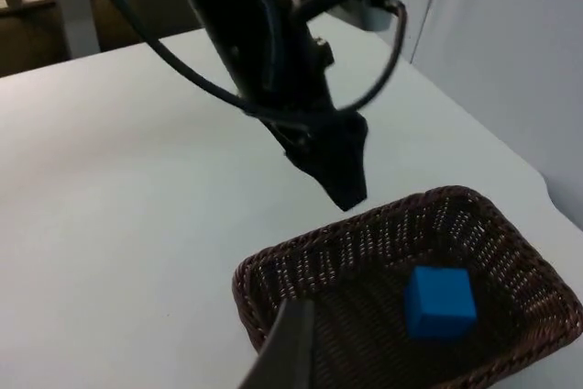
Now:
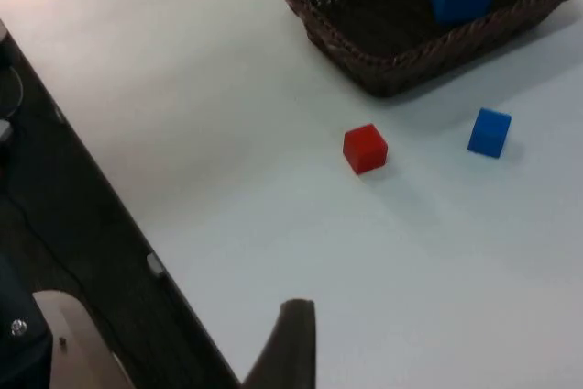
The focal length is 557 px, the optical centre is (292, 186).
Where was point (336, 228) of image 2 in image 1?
out of view
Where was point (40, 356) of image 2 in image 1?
out of view
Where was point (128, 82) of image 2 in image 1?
[44, 380]
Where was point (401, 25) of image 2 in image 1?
[369, 332]
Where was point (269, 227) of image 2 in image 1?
out of view
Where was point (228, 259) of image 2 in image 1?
out of view
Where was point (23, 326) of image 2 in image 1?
out of view
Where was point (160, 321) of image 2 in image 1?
out of view
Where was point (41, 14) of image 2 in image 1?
out of view
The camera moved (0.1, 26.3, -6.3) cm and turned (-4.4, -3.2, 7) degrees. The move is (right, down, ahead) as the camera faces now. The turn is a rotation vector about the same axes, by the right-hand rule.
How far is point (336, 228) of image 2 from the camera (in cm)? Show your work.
In image 1: out of view, so can't triangulate
Depth ≈ 46.3 cm
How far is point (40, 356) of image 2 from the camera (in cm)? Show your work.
In image 1: out of view, so can't triangulate
Depth ≈ 34.6 cm
